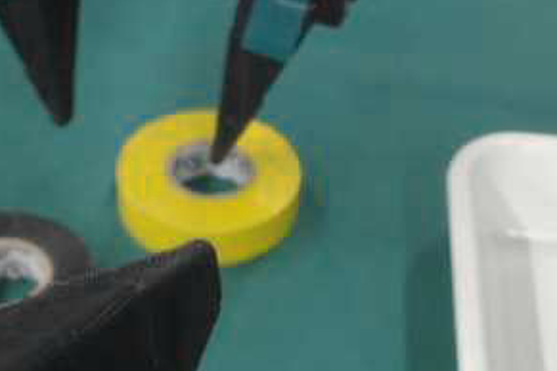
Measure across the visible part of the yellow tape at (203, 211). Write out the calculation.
Real size ≈ 7.0 cm
Opposite edges: (115, 166), (297, 205)
Apparent size = sqrt((297 - 115)^2 + (205 - 166)^2) = 186 px
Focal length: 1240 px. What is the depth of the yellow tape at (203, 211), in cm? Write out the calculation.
Distance = focal length * real size / apparent size = 1240 * 7.0 / 186 = 46.7 cm
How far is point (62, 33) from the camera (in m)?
0.420
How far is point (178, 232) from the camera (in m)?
0.461
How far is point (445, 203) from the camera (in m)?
0.530
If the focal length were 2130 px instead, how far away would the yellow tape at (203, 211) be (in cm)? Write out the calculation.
Distance = focal length * real size / apparent size = 2130 * 7.0 / 186 = 80.2 cm
